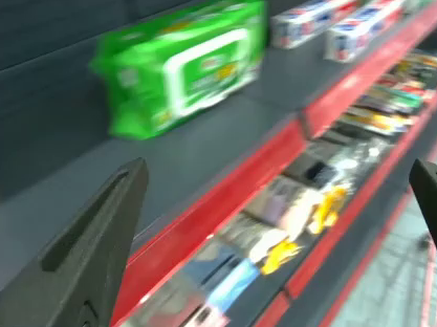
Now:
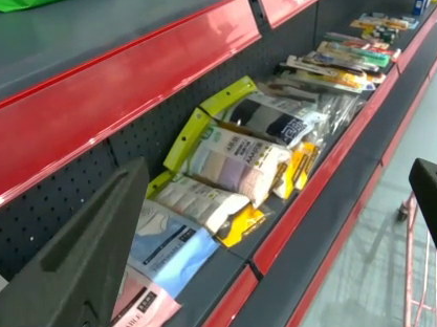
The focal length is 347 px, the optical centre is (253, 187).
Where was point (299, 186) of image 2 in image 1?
[328, 223]
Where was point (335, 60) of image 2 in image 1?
[369, 98]
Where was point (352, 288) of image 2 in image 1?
[372, 309]
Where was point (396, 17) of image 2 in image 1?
[431, 53]
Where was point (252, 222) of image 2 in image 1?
[287, 254]
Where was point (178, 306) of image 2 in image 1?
[227, 321]
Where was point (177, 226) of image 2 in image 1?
[227, 255]
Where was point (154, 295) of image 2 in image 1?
[208, 310]
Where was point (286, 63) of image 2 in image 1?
hidden
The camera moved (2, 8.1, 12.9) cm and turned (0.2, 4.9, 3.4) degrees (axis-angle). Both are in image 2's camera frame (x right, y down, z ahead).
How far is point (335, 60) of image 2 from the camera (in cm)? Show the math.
Same point in image 1: (369, 98)
Lens distortion: small
With the camera's turn undone = (369, 98) rotated by (-0.2, -4.9, -3.4) degrees = (332, 96)
Shift in y = 96 - 60 = 36 px
Pixels from centre = 96 - 187 = -91 px
Depth = (focal length * move down - pixels from centre * move ahead) / shift = (347 * 8.1 - (-91) * 12.9) / 36 = (2810.7 - (-1173.9)) / 36 = 3984.6 / 36 = 110.7 cm
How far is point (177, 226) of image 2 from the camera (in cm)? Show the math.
Same point in image 1: (227, 255)
Lens distortion: small
With the camera's turn undone = (227, 255) rotated by (-0.2, -4.9, -3.4) degrees = (201, 259)
Shift in y = 259 - 226 = 33 px
Pixels from centre = 259 - 187 = 72 px
Depth = (focal length * move down - pixels from centre * move ahead) / shift = (347 * 8.1 - 72 * 12.9) / 33 = (2810.7 - 928.8) / 33 = 1881.9 / 33 = 57.0 cm
